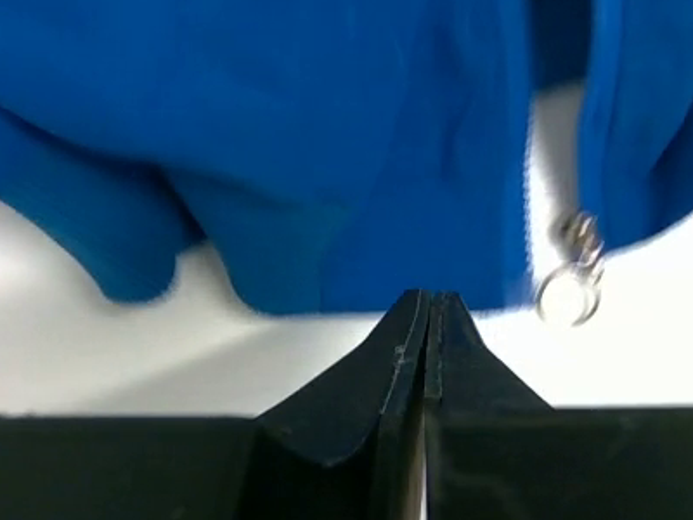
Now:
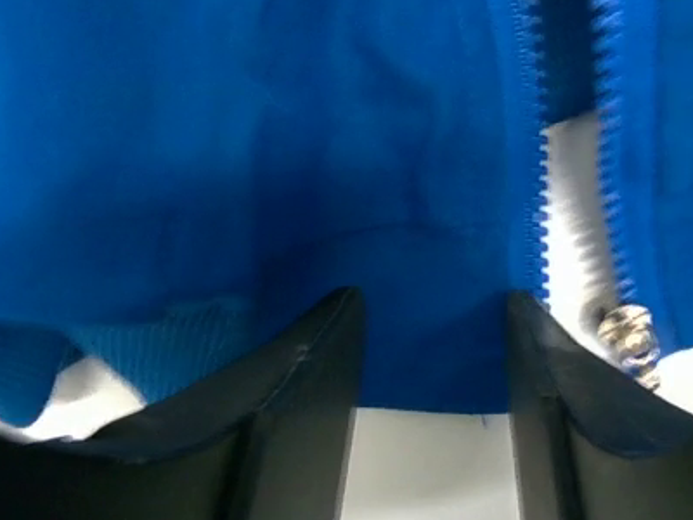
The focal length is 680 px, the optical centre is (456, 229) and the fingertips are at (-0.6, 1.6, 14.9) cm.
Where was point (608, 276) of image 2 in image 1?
[574, 195]
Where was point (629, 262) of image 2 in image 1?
[593, 181]
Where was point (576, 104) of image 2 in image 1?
[551, 79]
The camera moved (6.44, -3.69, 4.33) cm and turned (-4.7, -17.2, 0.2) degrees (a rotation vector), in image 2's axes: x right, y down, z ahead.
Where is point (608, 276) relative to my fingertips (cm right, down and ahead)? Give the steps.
Same point in image 1: (574, 195)
Lens distortion: small
Corrected for the turn = (574, 195) rotated by (4.7, 17.2, -0.2) degrees = (805, 131)
Shift in x = 805 - 608 = 197 px
Pixels from centre = 805 - 456 = 349 px
Depth = (focal length × move right - pixels from centre × move ahead) / shift = (680 × 6.44 - 349 × 4.33) / 197 = (4379.2 - 1511.17) / 197 = 2868.03 / 197 = 14.6 cm
Right of the camera = (x - centre x) × depth / focal length = (608 - 456) × 14.6 / 680 = 3.3 cm
Down from the camera = (y - centre y) × depth / focal length = (276 - 229) × 14.6 / 680 = 1.0 cm
From the fingertips = (right, down, depth) - fingertips = (3.3, 1.0, 14.6) - (-0.6, 1.6, 14.9) = (3.9, -0.6, -0.3) cm
Between the fingers? maybe
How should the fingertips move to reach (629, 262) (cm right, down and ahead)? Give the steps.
Same point in image 1: (593, 181)
Lens distortion: small
Corrected for the turn = (593, 181) rotated by (4.7, 17.2, -0.2) degrees = (829, 114)
Shift in x = 829 - 629 = 200 px
Pixels from centre = 829 - 456 = 373 px
Depth = (focal length × move right - pixels from centre × move ahead) / shift = (680 × 6.44 - 373 × 4.33) / 200 = (4379.2 - 1615.09) / 200 = 2764.11 / 200 = 13.8 cm
Right of the camera = (x - centre x) × depth / focal length = (629 - 456) × 13.8 / 680 = 3.5 cm
Down from the camera = (y - centre y) × depth / focal length = (262 - 229) × 13.8 / 680 = 0.7 cm
From the fingertips = (right, down, depth) - fingertips = (3.5, 0.7, 13.8) - (-0.6, 1.6, 14.9) = (4.1, -0.9, -1.1) cm
Between the fingers? maybe
